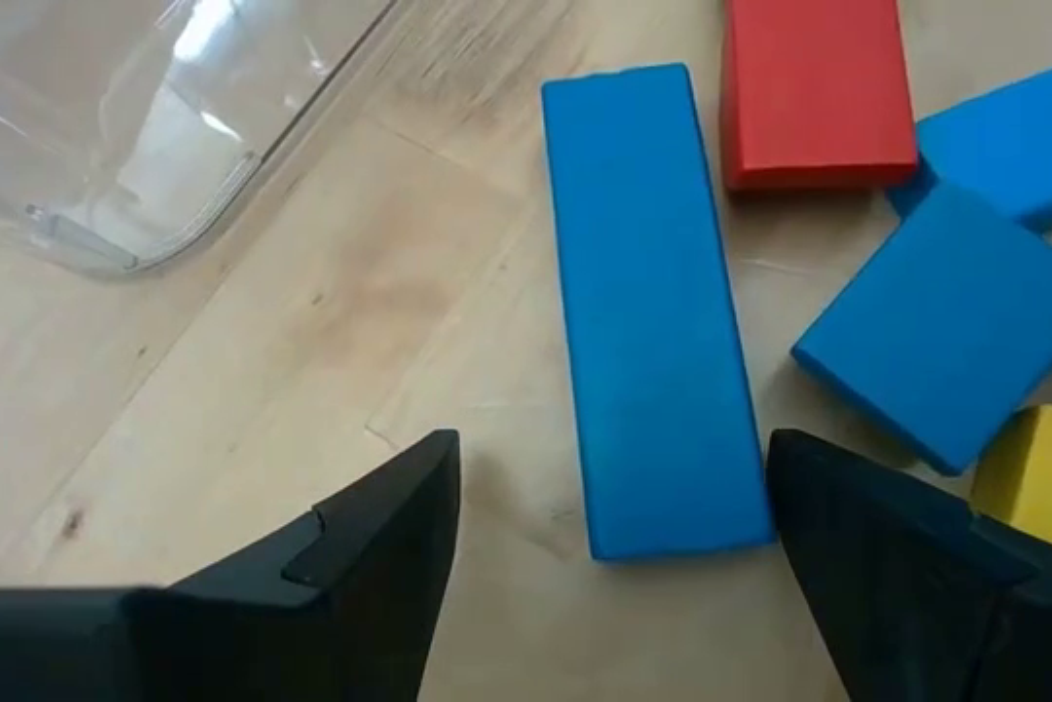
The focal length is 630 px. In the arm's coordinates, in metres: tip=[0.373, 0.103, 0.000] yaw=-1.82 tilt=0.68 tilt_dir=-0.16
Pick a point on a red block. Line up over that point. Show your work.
Red block: pixel (809, 88)
Spot straight below the gripper: (608, 467)
Gap right in the picture ≈ 0.036 m
Gap up in the picture ≈ 0.064 m
Picture right, in the arm's axes = (cos(yaw), sin(yaw)) = (cos(-1.82), sin(-1.82)) = (-0.247, -0.969)
Picture up, in the arm's axes = (-sin(yaw), cos(yaw)) = (0.969, -0.247)
Move = gap right × picture right + gap up × picture up = 0.036 × (-0.247, -0.969) + 0.064 × (0.969, -0.247) = (0.053, -0.051) m
Target = tip + move = (0.373, 0.103) + (0.053, -0.051) = (0.426, 0.052) m
Length of the move = √(0.053² + (-0.051)²) = 0.074 m
Already lined up (within 0.02 m)? 0.074 ≥ 0.02, so no
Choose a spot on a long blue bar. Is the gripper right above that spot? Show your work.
Long blue bar: pixel (647, 293)
Spot straight below the gripper: (608, 467)
Gap right in the picture ≈ 0.006 m
Gap up in the picture ≈ 0.027 m
Picture right, in the arm's axes = (cos(yaw), sin(yaw)) = (cos(-1.82), sin(-1.82)) = (-0.247, -0.969)
Picture up, in the arm's axes = (-sin(yaw), cos(yaw)) = (0.969, -0.247)
Move = gap right × picture right + gap up × picture up = 0.006 × (-0.247, -0.969) + 0.027 × (0.969, -0.247) = (0.025, -0.012) m
Target = tip + move = (0.373, 0.103) + (0.025, -0.012) = (0.398, 0.091) m
Length of the move = √(0.025² + (-0.012)²) = 0.028 m
Lined up (within 0.02 m)? 0.028 ≥ 0.02, so no
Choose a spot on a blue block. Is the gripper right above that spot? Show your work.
Blue block: pixel (943, 320)
Spot straight below the gripper: (608, 467)
Gap right in the picture ≈ 0.051 m
Gap up in the picture ≈ 0.019 m
Picture right, in the arm's axes = (cos(yaw), sin(yaw)) = (cos(-1.82), sin(-1.82)) = (-0.247, -0.969)
Picture up, in the arm's axes = (-sin(yaw), cos(yaw)) = (0.969, -0.247)
Move = gap right × picture right + gap up × picture up = 0.051 × (-0.247, -0.969) + 0.019 × (0.969, -0.247) = (0.006, -0.054) m
Target = tip + move = (0.373, 0.103) + (0.006, -0.054) = (0.379, 0.049) m
Length of the move = √(0.006² + (-0.054)²) = 0.054 m
Lined up (within 0.02 m)? 0.054 ≥ 0.02, so no
